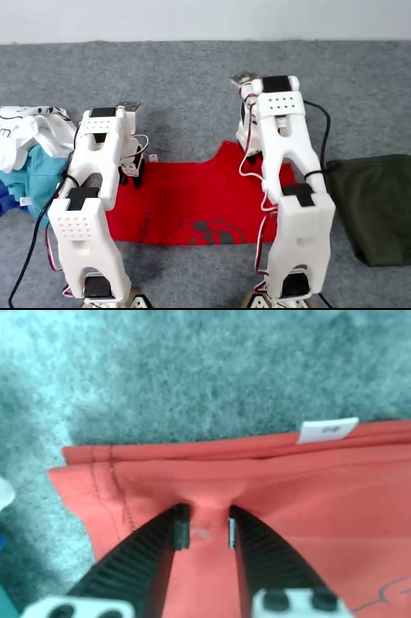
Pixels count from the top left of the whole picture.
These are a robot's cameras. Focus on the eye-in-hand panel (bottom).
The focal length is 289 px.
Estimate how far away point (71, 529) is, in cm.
13.6
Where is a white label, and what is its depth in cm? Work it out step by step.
Position in the image: (329, 429)
Opposite edges: (300, 432), (353, 428)
Size in the image = sqrt((353 - 300)^2 + (432 - 428)^2) = 53 px
Physical size: about 2.0 cm
Distance from the camera = focal length * physical size / size in the image = 289 * 2.0 / 53 = 10.9 cm
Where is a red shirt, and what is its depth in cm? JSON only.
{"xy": [269, 483], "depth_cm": 11.7}
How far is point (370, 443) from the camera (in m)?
0.110
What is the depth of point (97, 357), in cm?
9.7
